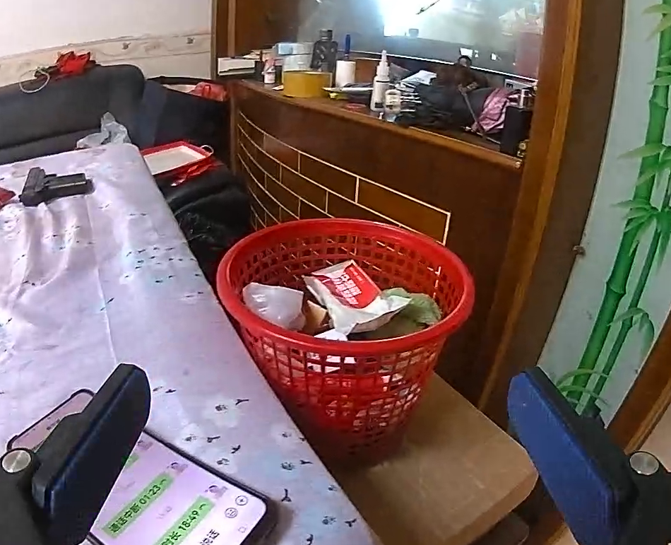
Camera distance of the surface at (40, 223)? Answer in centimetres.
46.7 cm
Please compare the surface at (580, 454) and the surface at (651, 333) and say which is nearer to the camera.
the surface at (580, 454)
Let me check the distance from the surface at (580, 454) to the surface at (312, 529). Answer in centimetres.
16.8 cm
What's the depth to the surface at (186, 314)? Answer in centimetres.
34.4 cm
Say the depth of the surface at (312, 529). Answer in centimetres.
19.6 cm
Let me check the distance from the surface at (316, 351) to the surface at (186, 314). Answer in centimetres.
13.4 cm
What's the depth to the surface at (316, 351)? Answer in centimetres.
27.0 cm
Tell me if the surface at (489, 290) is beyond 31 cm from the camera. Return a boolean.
true
